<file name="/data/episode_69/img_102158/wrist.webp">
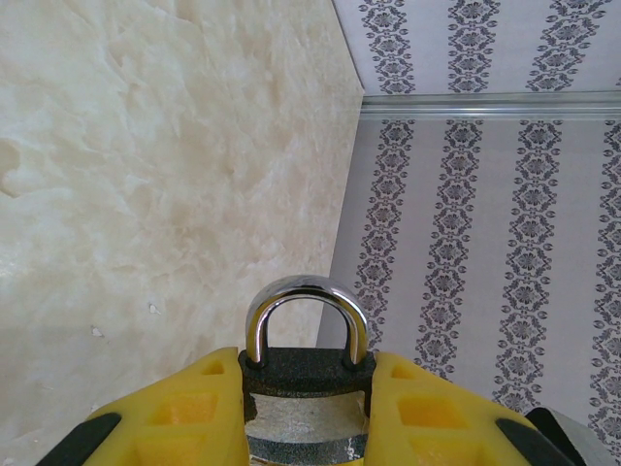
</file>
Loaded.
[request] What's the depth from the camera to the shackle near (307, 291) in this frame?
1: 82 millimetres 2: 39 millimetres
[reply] 1
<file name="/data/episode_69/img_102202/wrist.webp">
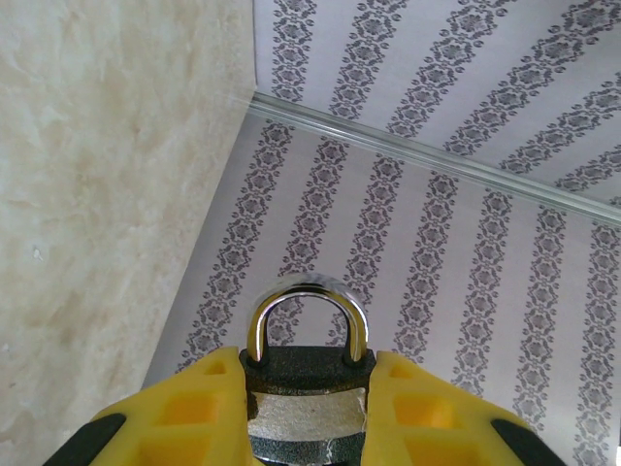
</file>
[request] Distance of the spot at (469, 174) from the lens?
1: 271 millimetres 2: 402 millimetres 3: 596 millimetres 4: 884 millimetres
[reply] 4
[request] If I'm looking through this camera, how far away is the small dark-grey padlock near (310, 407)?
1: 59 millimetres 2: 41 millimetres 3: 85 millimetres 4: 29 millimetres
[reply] 3
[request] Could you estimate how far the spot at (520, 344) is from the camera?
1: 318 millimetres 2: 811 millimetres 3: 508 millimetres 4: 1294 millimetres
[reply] 2
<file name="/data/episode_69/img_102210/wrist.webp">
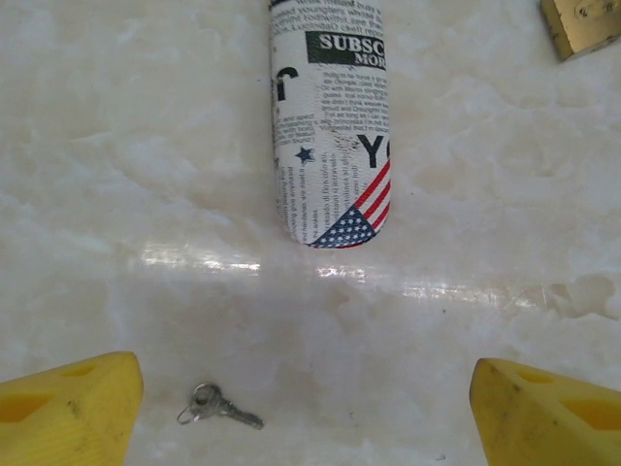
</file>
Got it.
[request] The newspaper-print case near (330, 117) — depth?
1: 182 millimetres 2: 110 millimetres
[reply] 1
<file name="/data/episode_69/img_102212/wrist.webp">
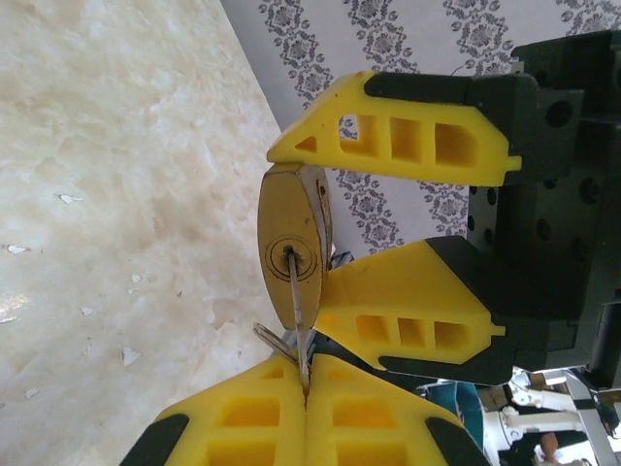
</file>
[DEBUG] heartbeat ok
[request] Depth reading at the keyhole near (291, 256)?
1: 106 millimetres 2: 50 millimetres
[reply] 1
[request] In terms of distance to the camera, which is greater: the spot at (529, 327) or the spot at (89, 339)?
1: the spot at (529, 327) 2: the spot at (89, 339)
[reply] 2
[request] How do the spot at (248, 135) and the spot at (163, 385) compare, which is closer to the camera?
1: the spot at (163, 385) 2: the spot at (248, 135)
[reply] 1
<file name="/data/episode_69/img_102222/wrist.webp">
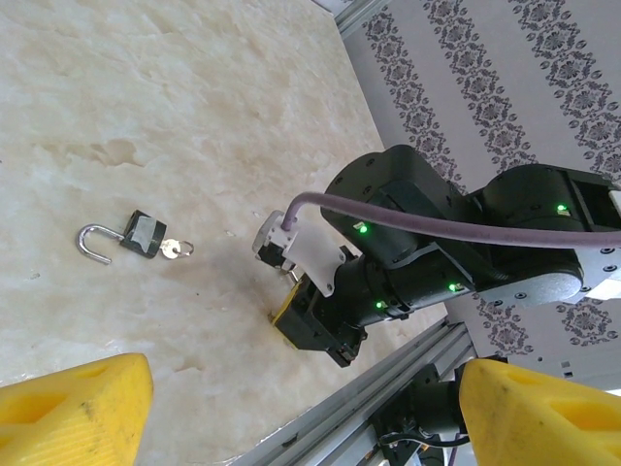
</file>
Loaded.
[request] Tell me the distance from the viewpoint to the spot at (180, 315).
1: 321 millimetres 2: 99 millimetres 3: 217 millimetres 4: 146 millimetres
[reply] 1
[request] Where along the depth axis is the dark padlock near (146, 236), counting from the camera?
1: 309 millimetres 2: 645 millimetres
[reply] 1
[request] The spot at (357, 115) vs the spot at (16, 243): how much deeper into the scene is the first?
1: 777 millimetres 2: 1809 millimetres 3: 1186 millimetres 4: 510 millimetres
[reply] 4
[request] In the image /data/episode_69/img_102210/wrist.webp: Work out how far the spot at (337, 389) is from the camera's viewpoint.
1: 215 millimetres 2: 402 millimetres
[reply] 1
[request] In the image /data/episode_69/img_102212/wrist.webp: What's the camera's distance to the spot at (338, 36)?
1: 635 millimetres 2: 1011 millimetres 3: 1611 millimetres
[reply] 1
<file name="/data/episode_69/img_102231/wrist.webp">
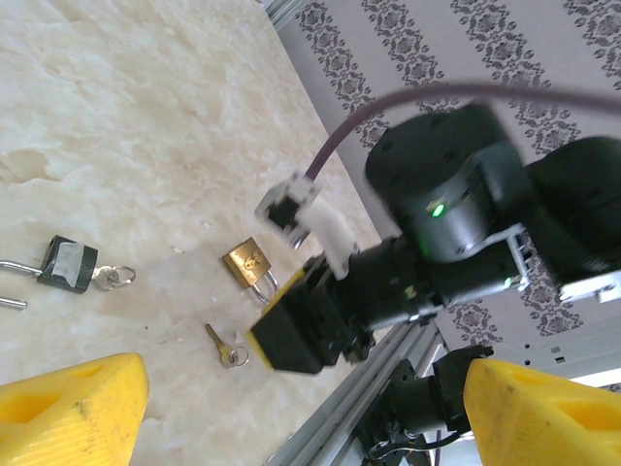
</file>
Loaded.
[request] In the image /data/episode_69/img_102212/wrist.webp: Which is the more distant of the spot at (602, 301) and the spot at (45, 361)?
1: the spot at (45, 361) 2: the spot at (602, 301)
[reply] 1
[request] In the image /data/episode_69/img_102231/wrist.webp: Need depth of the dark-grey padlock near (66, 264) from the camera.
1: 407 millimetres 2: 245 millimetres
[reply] 2
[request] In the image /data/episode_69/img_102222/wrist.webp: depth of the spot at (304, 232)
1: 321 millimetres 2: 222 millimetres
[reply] 1
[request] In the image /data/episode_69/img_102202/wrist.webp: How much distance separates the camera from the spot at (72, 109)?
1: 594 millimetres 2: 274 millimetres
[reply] 2
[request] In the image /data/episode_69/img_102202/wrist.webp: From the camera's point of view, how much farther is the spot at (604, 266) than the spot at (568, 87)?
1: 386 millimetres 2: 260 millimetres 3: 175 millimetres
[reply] 2
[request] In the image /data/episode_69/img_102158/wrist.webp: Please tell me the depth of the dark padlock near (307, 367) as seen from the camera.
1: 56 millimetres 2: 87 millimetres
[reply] 2
